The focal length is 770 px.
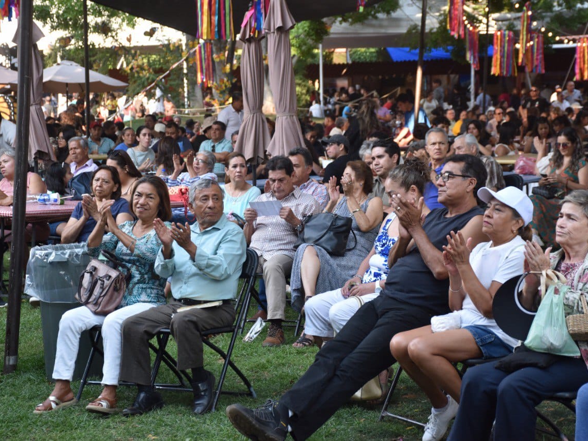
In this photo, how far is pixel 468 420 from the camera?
11.2 ft

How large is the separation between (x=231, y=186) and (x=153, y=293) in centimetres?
253

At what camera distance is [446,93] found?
30.7 meters

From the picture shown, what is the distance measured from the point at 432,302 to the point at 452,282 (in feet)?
0.94

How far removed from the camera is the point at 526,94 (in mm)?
22557

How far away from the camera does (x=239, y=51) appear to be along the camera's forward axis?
2801cm

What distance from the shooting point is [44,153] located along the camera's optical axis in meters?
9.52

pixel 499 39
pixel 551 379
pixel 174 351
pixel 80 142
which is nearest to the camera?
pixel 551 379

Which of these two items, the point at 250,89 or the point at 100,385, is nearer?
the point at 100,385

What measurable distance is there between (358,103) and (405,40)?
9.41ft

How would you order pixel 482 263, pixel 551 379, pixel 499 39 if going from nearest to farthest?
pixel 551 379 → pixel 482 263 → pixel 499 39

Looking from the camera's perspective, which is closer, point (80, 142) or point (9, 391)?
point (9, 391)

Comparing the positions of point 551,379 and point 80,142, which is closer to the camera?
point 551,379

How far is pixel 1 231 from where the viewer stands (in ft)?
24.7

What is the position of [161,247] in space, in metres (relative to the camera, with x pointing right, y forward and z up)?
(-0.83, 4.79, -0.17)

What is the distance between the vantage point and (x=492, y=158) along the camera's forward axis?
6124 mm

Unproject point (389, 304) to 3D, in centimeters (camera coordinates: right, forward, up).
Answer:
(52, 420, -46)

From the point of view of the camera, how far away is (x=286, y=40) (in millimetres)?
8782

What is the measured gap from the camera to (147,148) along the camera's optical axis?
11.0 meters

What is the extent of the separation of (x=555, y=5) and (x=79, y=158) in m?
20.5

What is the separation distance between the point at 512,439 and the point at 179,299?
2336mm

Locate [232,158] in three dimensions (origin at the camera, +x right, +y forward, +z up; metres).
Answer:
(-0.59, 7.35, 0.59)

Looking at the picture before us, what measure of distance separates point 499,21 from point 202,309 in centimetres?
1737
